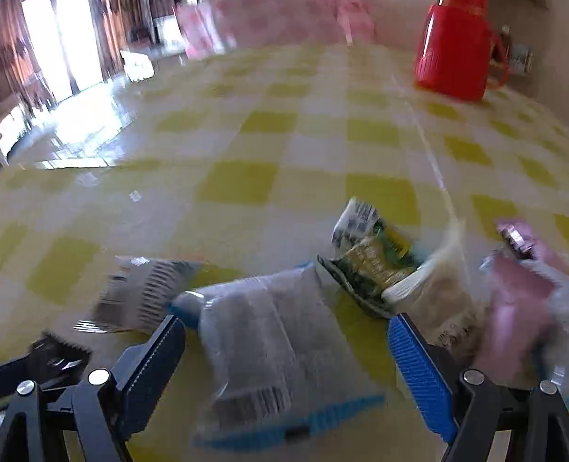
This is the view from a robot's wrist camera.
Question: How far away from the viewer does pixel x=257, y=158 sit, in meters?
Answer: 0.252 m.

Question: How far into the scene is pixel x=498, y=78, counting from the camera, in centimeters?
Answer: Depth: 77.0 cm.

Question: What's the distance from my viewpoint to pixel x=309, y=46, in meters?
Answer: Depth: 0.638 m.

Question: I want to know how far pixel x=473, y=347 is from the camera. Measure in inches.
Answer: 4.0 in or so.

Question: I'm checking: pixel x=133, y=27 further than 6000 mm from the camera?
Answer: no

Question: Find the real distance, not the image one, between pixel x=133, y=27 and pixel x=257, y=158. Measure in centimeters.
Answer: Best guess: 504.4 cm.

